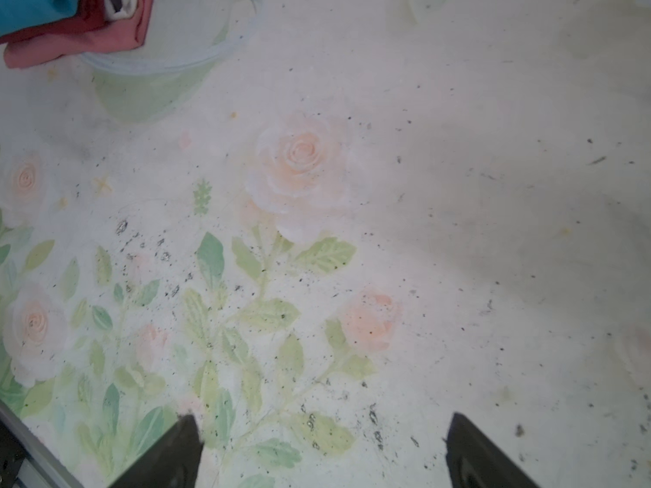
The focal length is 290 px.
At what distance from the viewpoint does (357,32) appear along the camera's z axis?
0.903 feet

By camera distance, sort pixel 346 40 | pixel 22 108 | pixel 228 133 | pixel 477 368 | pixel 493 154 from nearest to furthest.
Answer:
pixel 477 368 → pixel 493 154 → pixel 346 40 → pixel 228 133 → pixel 22 108

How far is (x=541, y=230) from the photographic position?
209 millimetres

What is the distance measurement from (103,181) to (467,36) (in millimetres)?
390

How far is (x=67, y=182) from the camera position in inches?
13.94

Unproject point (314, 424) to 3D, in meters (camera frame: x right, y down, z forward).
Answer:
(-0.009, 0.139, 0.230)

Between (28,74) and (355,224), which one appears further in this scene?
(28,74)

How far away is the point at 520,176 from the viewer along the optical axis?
21.9 cm

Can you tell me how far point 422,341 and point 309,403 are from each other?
0.104m

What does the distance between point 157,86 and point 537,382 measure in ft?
1.447

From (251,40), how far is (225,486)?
39.8 centimetres

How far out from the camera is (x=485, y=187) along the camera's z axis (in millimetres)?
224

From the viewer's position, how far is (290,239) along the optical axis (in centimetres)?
26.1

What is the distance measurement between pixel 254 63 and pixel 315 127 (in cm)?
9.8

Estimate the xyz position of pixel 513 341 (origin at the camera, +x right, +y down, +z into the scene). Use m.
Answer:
(0.132, 0.065, 0.202)

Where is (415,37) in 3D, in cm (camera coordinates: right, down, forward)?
(7.6, -16.3, 25.9)

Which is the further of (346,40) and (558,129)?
(346,40)

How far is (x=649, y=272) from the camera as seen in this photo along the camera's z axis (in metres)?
0.188

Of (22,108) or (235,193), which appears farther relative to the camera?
(22,108)

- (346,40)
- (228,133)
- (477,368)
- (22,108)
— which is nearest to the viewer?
(477,368)

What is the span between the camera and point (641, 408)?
0.177 metres

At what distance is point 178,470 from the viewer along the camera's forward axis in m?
0.075

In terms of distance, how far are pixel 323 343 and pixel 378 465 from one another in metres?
0.094
